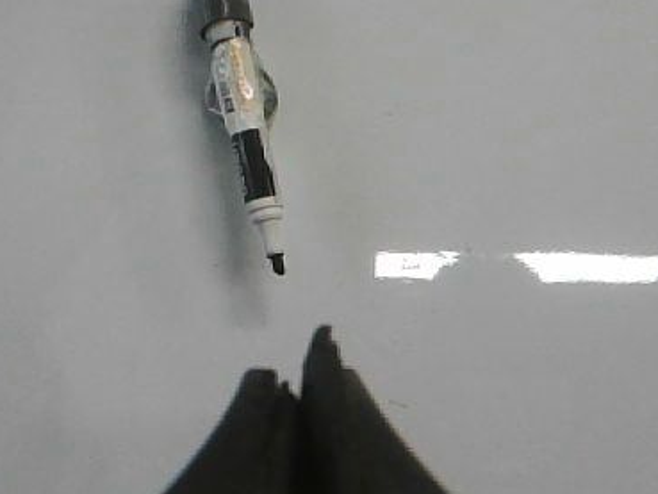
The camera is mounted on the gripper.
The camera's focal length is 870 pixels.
Q: Which one is deeper in the image, the spot at pixel column 312, row 387 or the spot at pixel column 16, row 230?
A: the spot at pixel column 16, row 230
Q: Give me the direct distance from the spot at pixel column 180, row 464 to the spot at pixel column 501, row 416.
A: 13.3 centimeters
Q: What distance separates the black-and-white marker @ column 241, row 102 from the camera?
A: 35.3 centimeters
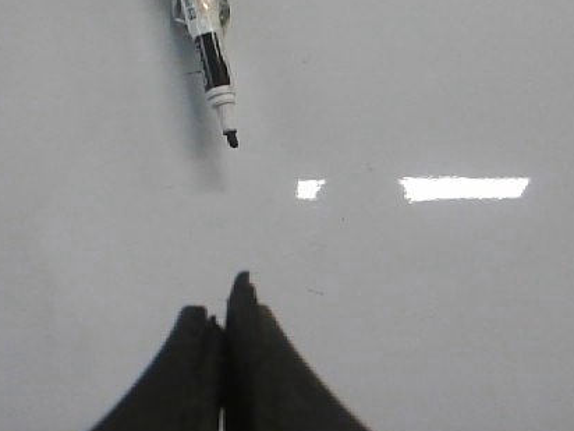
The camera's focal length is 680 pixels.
Q: Give me the direct distance from the spot at pixel column 117, row 41 to the uncapped black marker @ column 202, row 20.
A: 5.5 centimeters
Q: What distance separates the uncapped black marker @ column 202, row 20 from the camera?
A: 34.3 centimeters
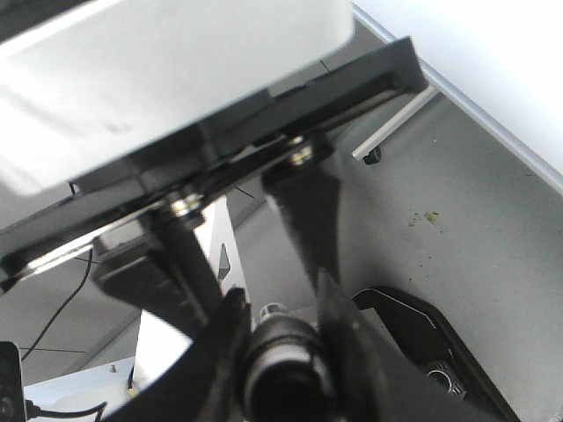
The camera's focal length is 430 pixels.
Q: Give me the direct distance from the spot at pixel column 360, row 18 to the marker @ column 281, row 370.
A: 59.6 centimeters
Q: What distance separates the marker @ column 281, row 370 from the camera?
A: 8.3 centimeters
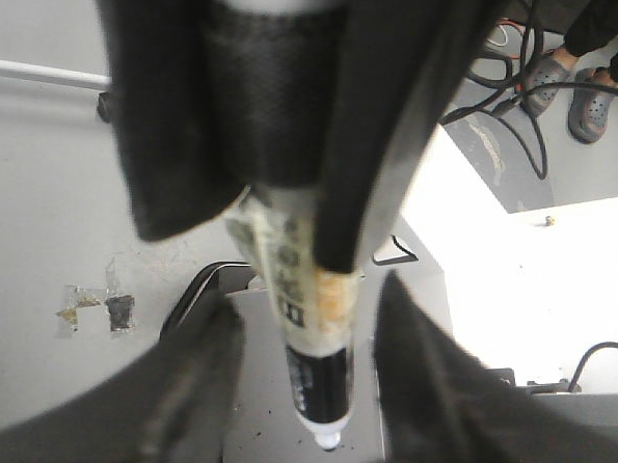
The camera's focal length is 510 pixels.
Q: Give me the direct distance from the marker @ column 315, row 379 to the spot at pixel column 269, row 23.
A: 7.7 centimeters
Q: What distance separates the marker @ column 315, row 379 from the camera?
A: 11.1 centimeters
